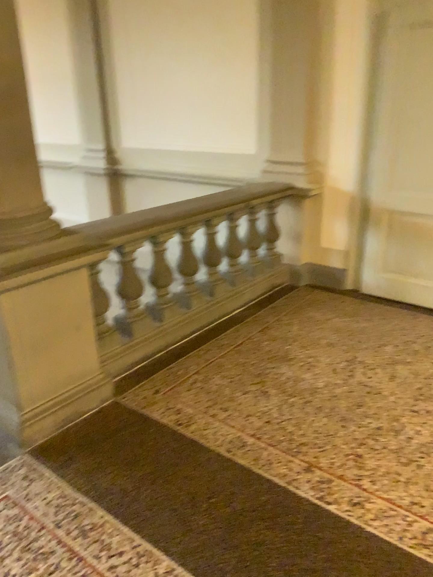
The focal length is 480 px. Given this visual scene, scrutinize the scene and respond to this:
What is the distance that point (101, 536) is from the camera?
1.84m

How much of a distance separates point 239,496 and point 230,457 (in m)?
0.24

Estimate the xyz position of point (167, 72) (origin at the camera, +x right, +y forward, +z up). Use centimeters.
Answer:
(-48, 469, 206)

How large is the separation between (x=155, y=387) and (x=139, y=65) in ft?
11.2

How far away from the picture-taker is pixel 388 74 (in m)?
3.52

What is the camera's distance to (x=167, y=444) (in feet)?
7.65

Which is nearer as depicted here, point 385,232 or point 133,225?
point 133,225

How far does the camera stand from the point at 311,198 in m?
4.15

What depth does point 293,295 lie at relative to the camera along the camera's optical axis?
4.10 metres

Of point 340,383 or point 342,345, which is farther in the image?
point 342,345

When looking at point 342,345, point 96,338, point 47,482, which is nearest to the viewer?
point 47,482

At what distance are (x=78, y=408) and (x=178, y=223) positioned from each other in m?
1.23

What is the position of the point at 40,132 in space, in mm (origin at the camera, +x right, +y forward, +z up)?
(-765, 2088, 653)

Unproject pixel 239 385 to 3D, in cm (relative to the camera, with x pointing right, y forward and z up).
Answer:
(14, 281, -61)

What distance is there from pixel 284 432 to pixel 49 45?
82.6 inches

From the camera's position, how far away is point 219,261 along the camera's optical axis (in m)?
3.75

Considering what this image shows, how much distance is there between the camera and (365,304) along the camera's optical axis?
12.7 ft

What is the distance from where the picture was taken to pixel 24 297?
223cm

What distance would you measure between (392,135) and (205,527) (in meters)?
3.05

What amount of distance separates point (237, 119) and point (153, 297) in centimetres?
211

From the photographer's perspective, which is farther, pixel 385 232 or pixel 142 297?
pixel 385 232

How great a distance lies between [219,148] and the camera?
4645 millimetres

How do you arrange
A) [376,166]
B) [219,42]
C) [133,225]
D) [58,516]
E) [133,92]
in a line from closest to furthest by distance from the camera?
[58,516], [133,225], [376,166], [219,42], [133,92]
